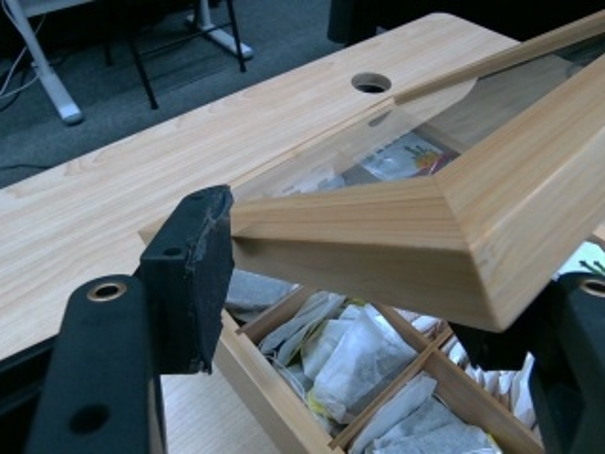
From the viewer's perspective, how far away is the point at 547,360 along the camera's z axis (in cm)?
7.6

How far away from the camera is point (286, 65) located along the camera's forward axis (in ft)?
6.13

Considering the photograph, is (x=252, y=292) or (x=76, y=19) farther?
(x=76, y=19)

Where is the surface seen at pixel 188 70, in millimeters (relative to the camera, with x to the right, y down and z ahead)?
(-511, -697, 1815)

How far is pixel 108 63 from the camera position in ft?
6.00

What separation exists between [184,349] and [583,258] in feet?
0.85

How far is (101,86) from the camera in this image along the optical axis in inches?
67.91

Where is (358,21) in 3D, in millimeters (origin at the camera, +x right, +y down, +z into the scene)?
(175, -645, 1282)

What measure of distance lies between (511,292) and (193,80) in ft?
6.19

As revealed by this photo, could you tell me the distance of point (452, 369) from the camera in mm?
198

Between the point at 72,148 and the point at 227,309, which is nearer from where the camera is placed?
the point at 227,309

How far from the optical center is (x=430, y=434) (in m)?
0.19

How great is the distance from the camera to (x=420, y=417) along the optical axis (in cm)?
20.7

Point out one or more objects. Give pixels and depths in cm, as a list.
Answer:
- tea bags (354, 360): 21.0 cm

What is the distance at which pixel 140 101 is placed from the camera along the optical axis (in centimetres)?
165.3

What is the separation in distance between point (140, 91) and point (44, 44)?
563 millimetres

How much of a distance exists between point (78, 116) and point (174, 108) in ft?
1.17
